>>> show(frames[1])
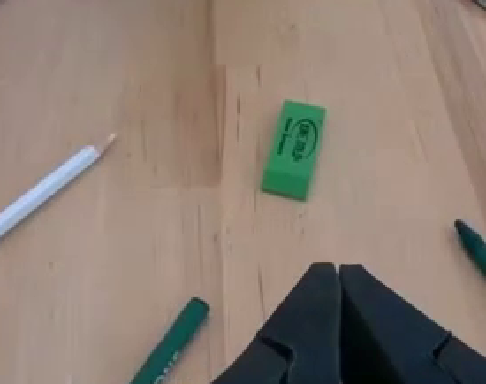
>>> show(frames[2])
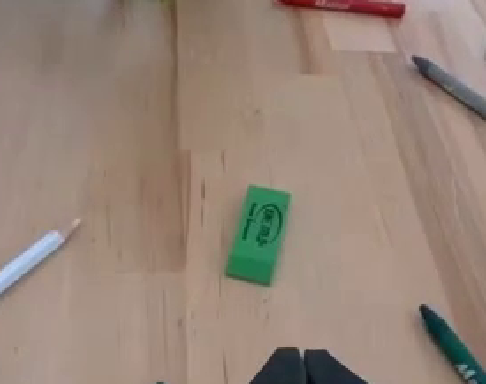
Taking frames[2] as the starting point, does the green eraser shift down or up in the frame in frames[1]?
up

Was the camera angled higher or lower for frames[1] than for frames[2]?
lower

